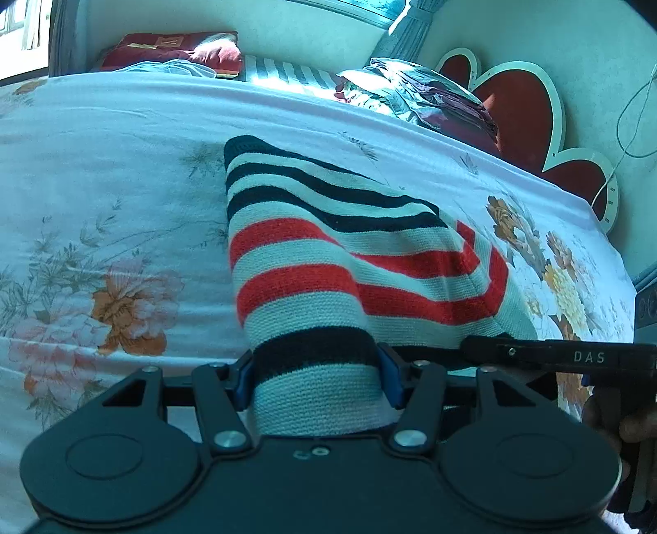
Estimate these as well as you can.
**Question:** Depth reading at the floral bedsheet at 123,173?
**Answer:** In camera coordinates, the floral bedsheet at 123,173 has a depth of 21.0cm.

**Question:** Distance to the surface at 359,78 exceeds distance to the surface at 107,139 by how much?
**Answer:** Compared with the surface at 107,139, the surface at 359,78 is farther from the lens by 88.1cm.

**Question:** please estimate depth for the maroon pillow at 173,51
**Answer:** The z-distance from the camera to the maroon pillow at 173,51 is 90.7cm.

